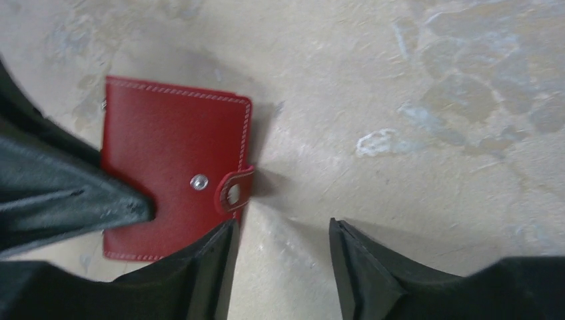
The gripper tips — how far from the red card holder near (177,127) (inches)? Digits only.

2.9

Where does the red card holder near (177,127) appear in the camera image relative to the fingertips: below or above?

above

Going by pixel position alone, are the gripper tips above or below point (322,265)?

above

